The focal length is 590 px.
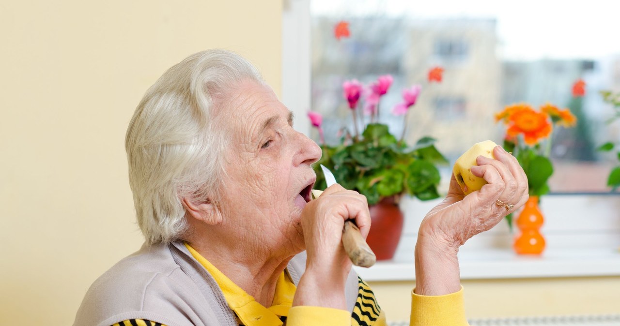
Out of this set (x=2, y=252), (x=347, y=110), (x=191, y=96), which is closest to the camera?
(x=191, y=96)

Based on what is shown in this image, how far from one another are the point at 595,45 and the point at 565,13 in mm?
168

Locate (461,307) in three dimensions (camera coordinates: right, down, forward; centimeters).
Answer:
(29, 27, 112)

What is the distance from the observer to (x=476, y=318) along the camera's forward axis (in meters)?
1.90

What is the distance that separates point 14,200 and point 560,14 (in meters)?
1.98

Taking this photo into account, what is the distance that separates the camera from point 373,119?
6.32 ft

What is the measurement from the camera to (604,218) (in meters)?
2.25

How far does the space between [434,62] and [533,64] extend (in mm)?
393

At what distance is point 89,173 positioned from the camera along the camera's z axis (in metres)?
1.62

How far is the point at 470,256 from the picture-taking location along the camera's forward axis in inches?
80.3

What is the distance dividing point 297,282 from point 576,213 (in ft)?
4.78

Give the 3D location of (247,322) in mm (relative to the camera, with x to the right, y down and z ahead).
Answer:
(-109, 281, 1035)

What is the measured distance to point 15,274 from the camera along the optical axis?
1.58 metres

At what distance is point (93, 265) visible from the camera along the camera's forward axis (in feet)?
5.39

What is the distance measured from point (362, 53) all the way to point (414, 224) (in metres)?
0.64

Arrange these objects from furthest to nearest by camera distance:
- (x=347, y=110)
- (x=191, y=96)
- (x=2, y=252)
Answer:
(x=347, y=110)
(x=2, y=252)
(x=191, y=96)

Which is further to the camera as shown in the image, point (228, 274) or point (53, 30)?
point (53, 30)

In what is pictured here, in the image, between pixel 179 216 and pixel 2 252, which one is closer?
pixel 179 216

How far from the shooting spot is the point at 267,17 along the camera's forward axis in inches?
68.0

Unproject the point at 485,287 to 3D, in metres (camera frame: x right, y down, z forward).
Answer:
(0.56, 0.40, 1.90)

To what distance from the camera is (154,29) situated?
1.65 meters

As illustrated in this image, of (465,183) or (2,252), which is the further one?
(2,252)

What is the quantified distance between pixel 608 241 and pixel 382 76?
1072 mm
